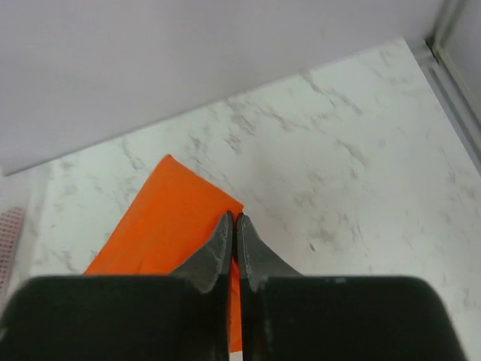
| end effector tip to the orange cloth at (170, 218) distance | 48 millimeters |
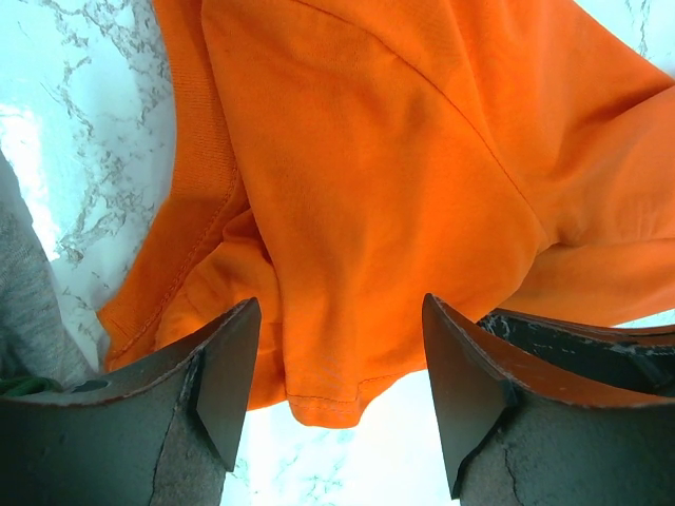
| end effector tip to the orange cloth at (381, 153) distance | 64 millimeters |
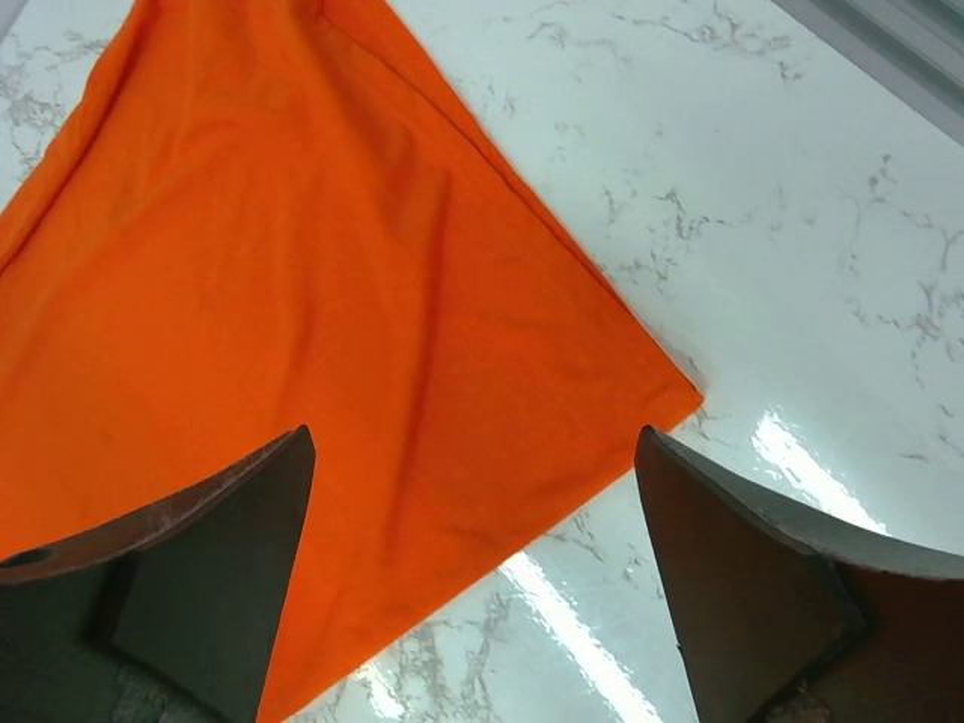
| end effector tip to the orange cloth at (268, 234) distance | 251 millimeters |
